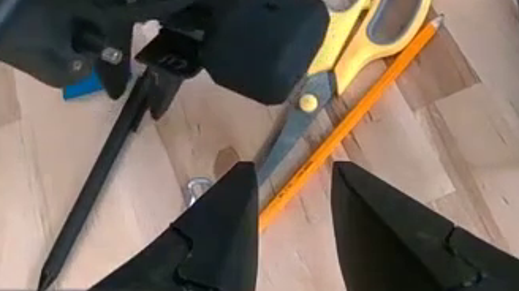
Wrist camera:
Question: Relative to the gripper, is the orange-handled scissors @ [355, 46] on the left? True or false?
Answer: False

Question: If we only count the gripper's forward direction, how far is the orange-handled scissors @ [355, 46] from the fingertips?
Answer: 19.5 cm

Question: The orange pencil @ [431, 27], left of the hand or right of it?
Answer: Right

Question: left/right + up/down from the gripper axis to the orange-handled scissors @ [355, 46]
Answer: 4.9 cm right, 2.5 cm down

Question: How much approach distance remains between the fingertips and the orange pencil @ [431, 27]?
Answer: 20.1 cm

